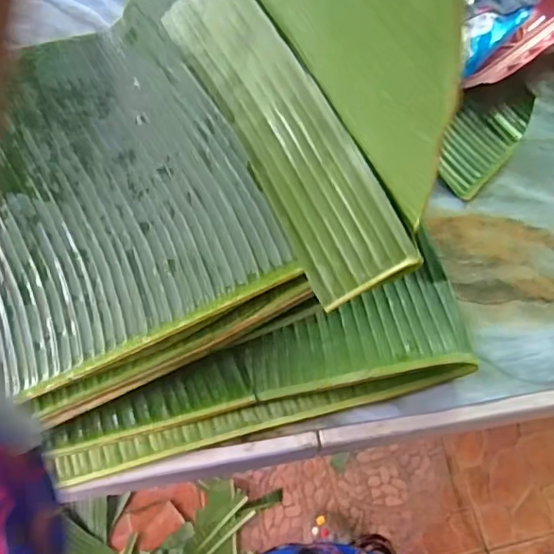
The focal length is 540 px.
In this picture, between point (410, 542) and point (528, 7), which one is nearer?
point (528, 7)

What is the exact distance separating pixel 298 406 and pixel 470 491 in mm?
1028

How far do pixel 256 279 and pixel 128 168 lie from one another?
0.573ft

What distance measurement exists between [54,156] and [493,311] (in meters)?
0.421

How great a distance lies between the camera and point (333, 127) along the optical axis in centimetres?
42.9

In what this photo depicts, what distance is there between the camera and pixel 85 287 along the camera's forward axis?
42.8 cm

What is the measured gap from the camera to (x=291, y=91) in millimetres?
447

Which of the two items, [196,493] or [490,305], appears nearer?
[490,305]

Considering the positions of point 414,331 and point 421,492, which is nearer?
point 414,331

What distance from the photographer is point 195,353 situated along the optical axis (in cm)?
41.9

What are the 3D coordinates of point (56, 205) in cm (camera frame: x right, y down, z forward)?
(-19.4, -6.3, 46.9)

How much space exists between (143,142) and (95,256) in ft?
0.394

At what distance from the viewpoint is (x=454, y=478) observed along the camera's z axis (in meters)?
1.292

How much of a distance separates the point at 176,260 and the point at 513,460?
118.8 cm

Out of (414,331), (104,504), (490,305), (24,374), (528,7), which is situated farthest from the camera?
(104,504)

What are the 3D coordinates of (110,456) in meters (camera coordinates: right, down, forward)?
(-0.126, 0.136, 0.411)

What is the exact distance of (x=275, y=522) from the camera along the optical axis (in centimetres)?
123.9

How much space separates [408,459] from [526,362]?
3.043 feet

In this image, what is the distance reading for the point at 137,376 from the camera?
0.415 meters

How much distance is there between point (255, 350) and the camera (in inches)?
17.58

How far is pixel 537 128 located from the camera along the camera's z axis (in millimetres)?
567

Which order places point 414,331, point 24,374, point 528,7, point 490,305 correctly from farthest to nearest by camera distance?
point 528,7, point 490,305, point 414,331, point 24,374

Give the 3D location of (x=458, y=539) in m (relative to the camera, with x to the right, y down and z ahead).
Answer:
(0.405, 0.588, 1.252)
